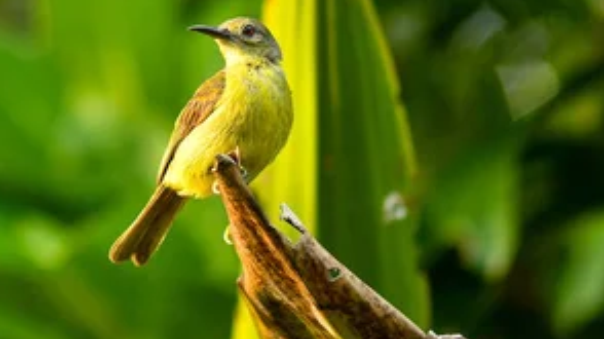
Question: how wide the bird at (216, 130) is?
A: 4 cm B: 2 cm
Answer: A

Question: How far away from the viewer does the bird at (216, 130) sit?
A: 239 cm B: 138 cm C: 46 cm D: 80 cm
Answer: D

